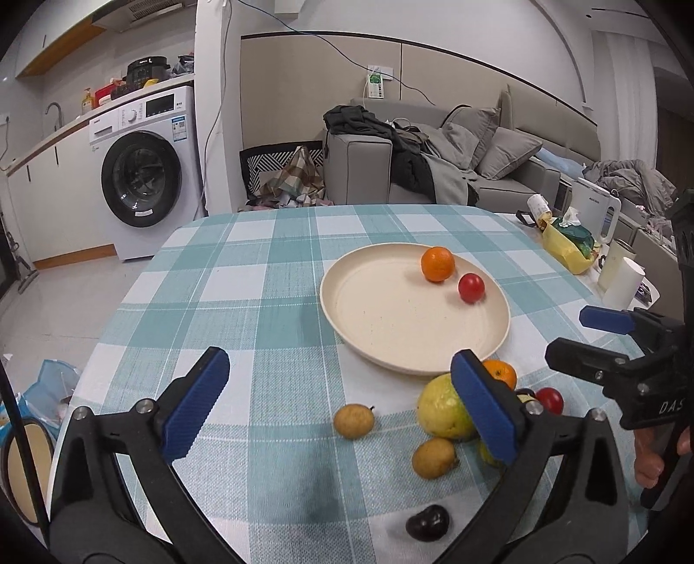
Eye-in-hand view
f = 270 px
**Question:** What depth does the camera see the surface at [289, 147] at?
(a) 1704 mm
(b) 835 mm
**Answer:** (a)

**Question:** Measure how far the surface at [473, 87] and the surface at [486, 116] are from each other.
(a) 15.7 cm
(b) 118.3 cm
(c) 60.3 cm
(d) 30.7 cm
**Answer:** (c)

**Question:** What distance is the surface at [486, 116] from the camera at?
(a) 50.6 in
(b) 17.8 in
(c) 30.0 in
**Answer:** (a)

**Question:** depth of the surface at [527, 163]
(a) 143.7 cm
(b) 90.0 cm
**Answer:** (a)

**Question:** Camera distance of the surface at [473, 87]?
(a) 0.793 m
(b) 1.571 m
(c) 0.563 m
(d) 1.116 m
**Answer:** (b)

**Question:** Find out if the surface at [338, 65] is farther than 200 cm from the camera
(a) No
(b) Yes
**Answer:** (a)

